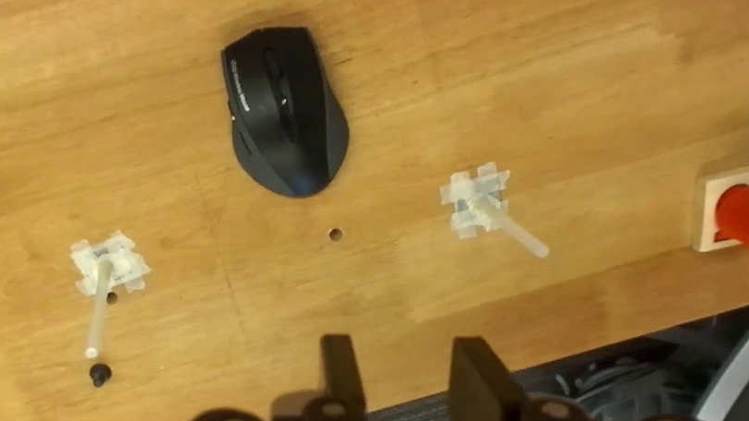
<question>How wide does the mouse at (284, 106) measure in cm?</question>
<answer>6</answer>
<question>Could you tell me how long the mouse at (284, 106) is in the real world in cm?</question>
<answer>10</answer>
